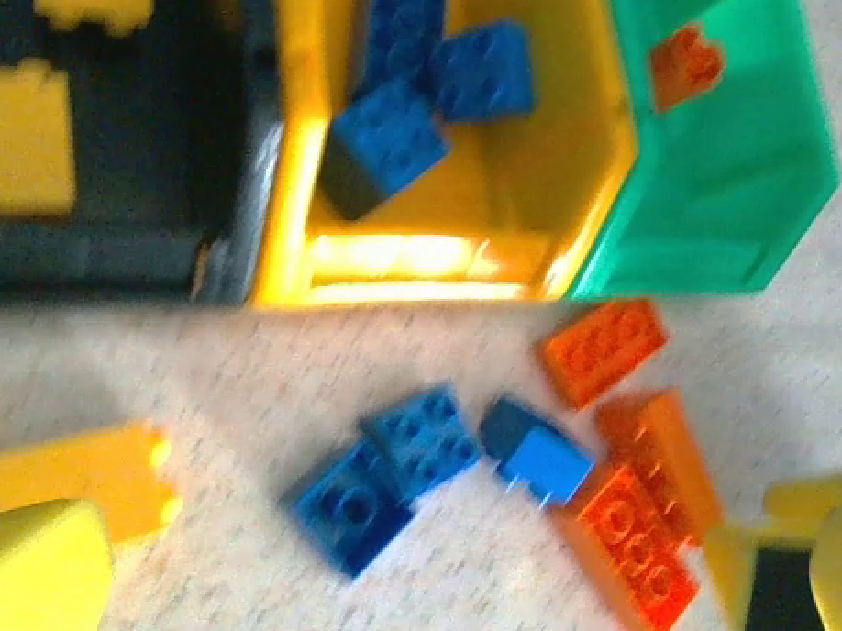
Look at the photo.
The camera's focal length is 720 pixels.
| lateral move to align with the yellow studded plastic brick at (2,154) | 0.122m to the left. |
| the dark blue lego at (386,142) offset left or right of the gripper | 0.025m to the left. |
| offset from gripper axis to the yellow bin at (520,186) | 0.023m to the right, 0.024m down. |
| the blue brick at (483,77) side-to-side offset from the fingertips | 0.007m to the right. |
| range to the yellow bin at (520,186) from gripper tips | 0.205m. |
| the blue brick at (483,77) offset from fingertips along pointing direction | 0.192m. |
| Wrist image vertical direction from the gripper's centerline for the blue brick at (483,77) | Up. |
